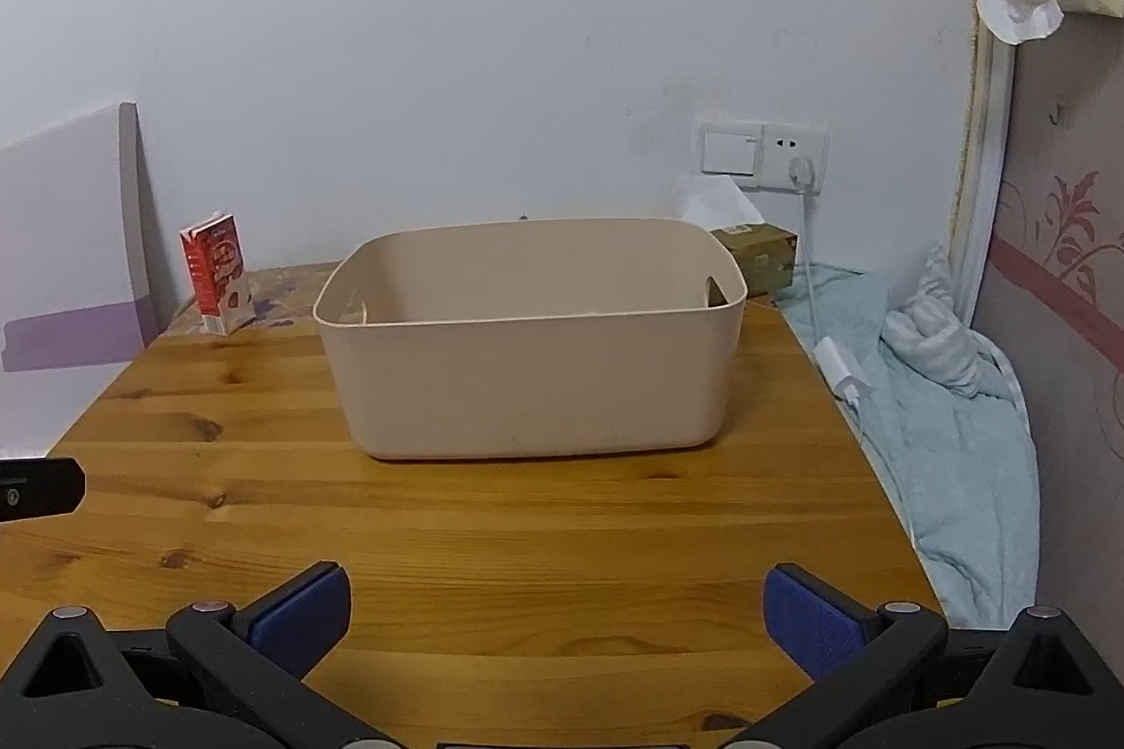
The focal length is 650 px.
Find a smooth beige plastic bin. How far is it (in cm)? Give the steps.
Position in the image: (516, 339)
Edge pixels: (325, 346), (738, 331)
Span in the image = sqrt((738 - 325)^2 + (346 - 331)^2) = 413 px
Physical span ≈ 26.9 cm
Depth = focal length * physical span / span in the image = 650 * 26.9 / 413 = 42.3 cm
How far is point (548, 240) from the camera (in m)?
0.561
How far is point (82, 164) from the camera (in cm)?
69.8
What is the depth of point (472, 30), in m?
0.684
